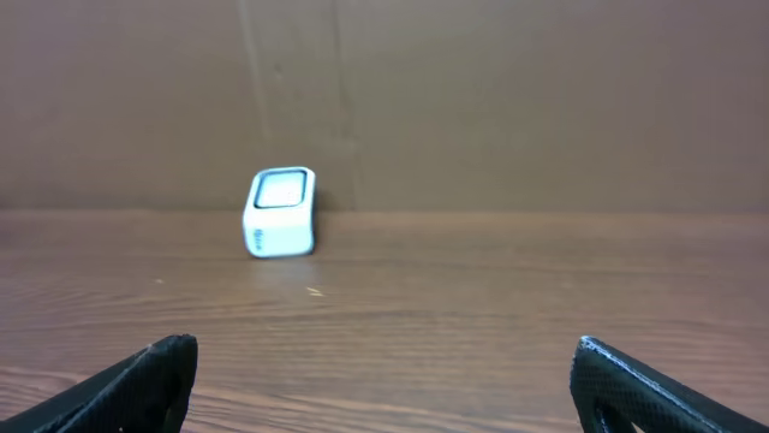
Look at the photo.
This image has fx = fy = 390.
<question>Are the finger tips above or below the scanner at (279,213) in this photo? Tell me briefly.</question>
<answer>In the photo, the finger tips are below the scanner at (279,213).</answer>
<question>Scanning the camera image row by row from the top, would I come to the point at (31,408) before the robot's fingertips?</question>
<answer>No.</answer>
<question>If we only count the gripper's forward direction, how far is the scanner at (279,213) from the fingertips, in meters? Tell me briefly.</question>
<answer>The gripper's remaining advance to be level with the scanner at (279,213) is 0.403m.</answer>
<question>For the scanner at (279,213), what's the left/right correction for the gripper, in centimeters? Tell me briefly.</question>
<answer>The lateral move that lines the hand up with the scanner at (279,213) is 13.9cm left.</answer>
